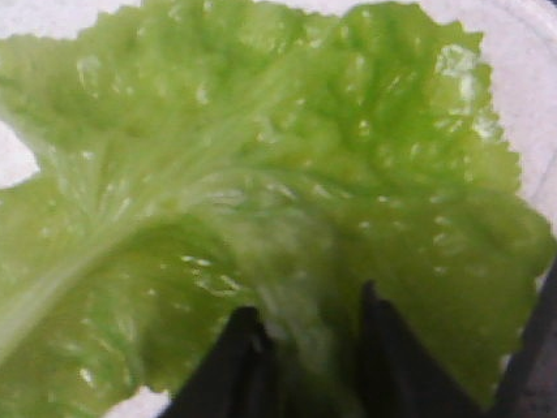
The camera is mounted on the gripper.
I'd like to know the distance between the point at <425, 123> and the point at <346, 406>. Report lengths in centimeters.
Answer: Around 7.3 cm
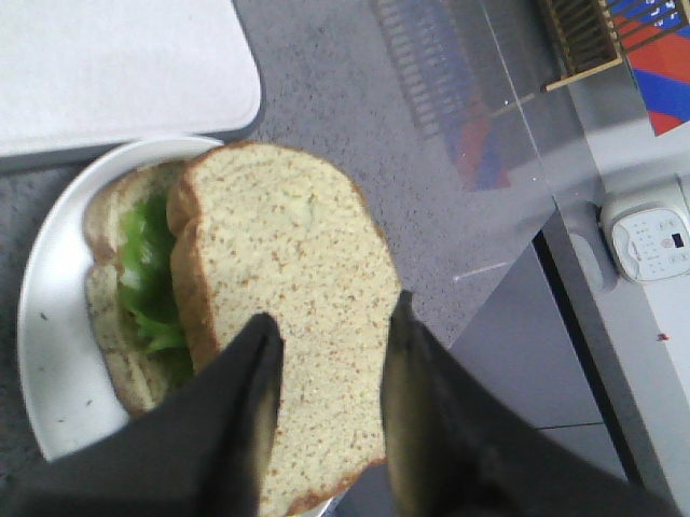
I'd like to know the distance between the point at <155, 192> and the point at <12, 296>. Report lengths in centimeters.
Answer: Around 6.3 cm
